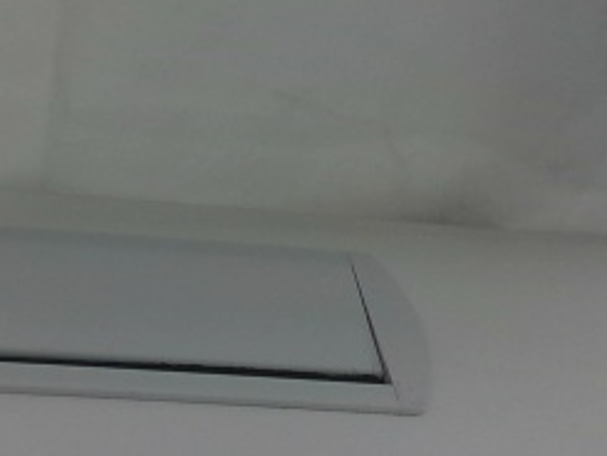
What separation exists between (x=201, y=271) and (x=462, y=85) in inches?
6.17

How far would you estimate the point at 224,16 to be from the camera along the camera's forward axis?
1.665 ft

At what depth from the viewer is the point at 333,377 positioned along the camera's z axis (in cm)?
44.3

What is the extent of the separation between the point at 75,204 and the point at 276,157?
101 mm

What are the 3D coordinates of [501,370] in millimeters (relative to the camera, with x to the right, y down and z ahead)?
(81, 58, 467)

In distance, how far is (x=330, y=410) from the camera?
42.2 cm

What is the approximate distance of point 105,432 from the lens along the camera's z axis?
0.389 metres

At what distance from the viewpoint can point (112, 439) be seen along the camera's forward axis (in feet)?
1.266

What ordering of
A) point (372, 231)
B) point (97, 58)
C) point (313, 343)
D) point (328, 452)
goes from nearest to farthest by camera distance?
point (328, 452), point (313, 343), point (97, 58), point (372, 231)

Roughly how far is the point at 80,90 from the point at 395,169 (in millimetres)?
160

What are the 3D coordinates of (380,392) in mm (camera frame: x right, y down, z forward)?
(29, 63, 435)

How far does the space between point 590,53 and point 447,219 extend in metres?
0.108

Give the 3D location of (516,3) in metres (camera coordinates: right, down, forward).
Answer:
(0.098, -0.103, 0.522)

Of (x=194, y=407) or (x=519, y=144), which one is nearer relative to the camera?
(x=194, y=407)

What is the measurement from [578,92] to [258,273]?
0.601ft

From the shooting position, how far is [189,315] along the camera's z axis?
1.508 ft

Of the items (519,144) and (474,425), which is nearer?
(474,425)

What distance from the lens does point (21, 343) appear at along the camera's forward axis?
425 millimetres

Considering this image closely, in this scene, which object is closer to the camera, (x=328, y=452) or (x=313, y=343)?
(x=328, y=452)

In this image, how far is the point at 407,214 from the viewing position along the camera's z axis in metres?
0.577

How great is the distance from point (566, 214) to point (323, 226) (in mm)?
130

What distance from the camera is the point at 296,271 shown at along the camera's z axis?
1.666ft

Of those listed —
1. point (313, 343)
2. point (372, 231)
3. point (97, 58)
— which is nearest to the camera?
point (313, 343)
